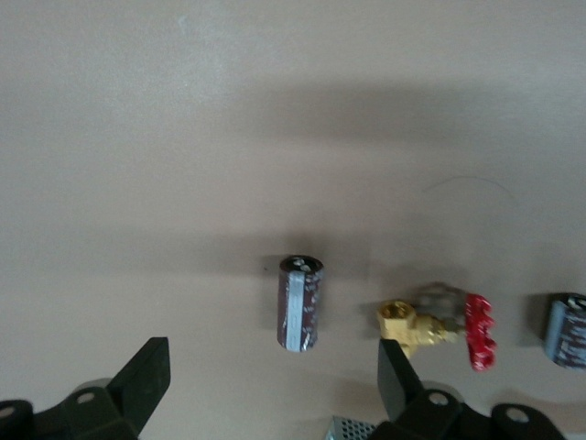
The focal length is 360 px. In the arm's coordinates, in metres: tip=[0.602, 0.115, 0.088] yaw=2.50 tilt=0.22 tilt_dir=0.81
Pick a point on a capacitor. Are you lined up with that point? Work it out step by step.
Capacitor: pixel (299, 270)
Where the gripper would land: (283, 283)
Offset right in the image ≈ 0.011 m
Offset up in the image ≈ 0.008 m
Image right, in the arm's axes = (cos(yaw), sin(yaw)) = (cos(2.50), sin(2.50)) = (-0.801, 0.598)
Image up, in the arm's axes = (-sin(yaw), cos(yaw)) = (-0.598, -0.801)
Move = offset right × image right + offset up × image up = 0.011 × (-0.801, 0.598) + 0.008 × (-0.598, -0.801) = (-0.014, 0.000) m
Target = tip + move = (0.602, 0.115) + (-0.014, 0.000) = (0.588, 0.115) m
Distance to move = √((-0.014)² + 0.000²) = 0.014 m
Lined up (within 0.02 m)? 0.014 < 0.02, so yes
